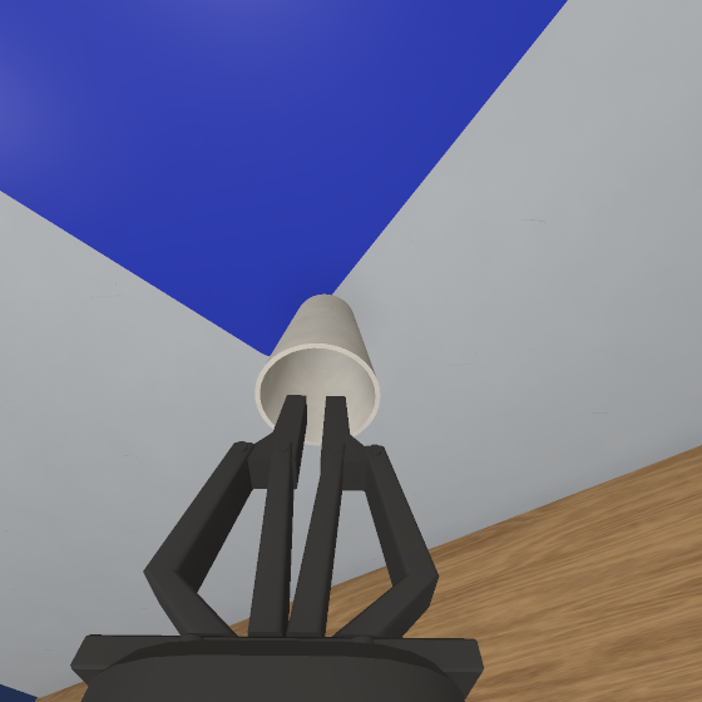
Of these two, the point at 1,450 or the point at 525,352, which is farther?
the point at 1,450

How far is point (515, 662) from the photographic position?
34.0 cm

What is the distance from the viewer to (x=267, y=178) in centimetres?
25.1

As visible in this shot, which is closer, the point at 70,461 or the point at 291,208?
the point at 291,208

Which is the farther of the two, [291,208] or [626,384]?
[626,384]

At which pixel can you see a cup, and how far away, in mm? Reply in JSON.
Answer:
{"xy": [320, 367], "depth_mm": 288}

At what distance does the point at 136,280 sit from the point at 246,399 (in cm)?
14.3

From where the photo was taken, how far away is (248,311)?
30.0 cm

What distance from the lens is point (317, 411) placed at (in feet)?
0.803

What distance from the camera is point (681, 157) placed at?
0.831 feet

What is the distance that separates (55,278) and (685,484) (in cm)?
64.8

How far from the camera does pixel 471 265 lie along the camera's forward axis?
287 mm

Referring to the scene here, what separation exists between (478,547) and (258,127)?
0.508m

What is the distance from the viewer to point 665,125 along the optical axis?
24.3 centimetres

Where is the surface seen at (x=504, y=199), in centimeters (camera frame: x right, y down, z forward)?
(11.8, -11.6, 26.4)

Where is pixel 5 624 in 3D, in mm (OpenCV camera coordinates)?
(-541, 429, 538)

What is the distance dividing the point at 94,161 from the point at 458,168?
0.855 feet

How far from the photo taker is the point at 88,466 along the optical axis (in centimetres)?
38.4
